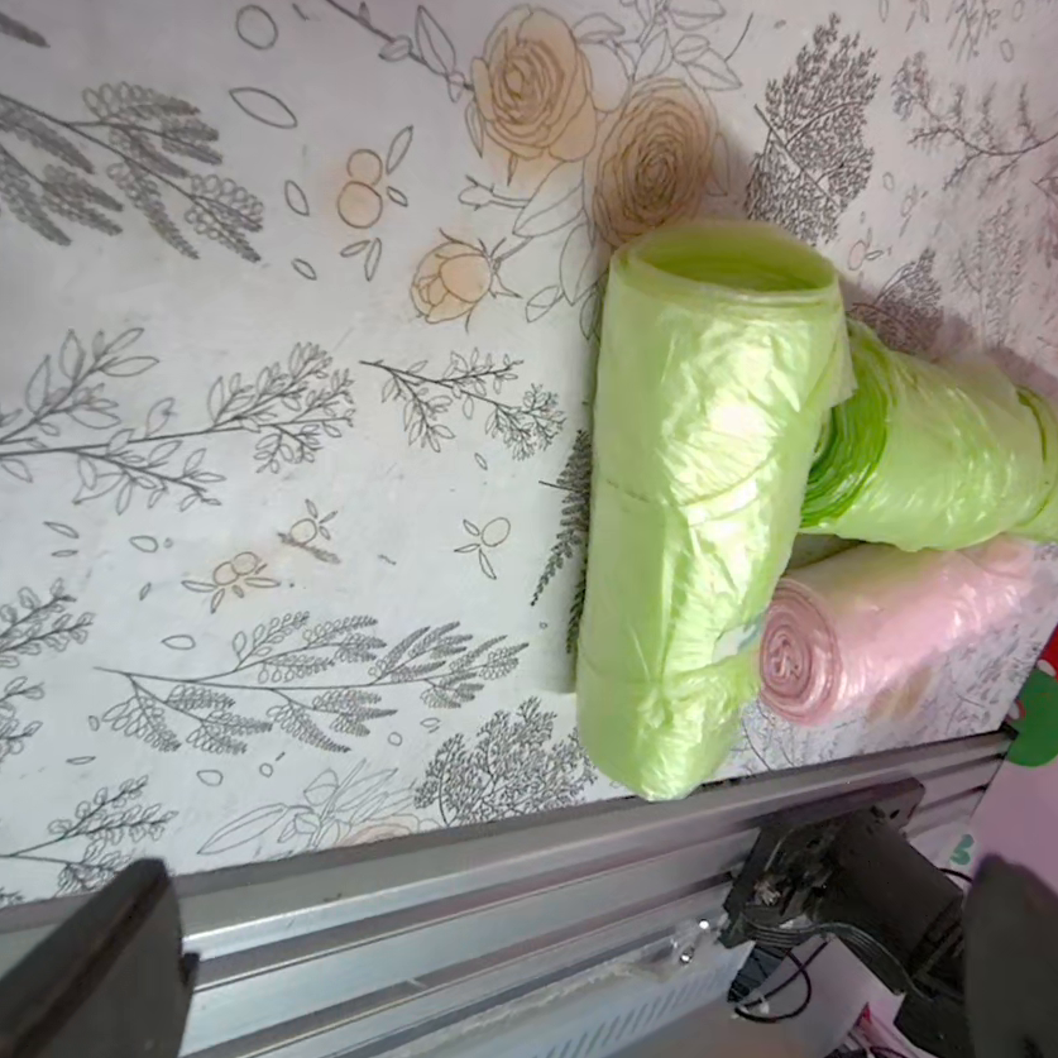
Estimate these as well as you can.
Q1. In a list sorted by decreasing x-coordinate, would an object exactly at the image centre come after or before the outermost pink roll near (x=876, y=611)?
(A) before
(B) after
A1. (B)

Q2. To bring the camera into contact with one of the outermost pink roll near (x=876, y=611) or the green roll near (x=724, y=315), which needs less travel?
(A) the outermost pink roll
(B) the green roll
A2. (B)

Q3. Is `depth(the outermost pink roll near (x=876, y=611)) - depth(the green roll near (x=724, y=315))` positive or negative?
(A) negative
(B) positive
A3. (B)

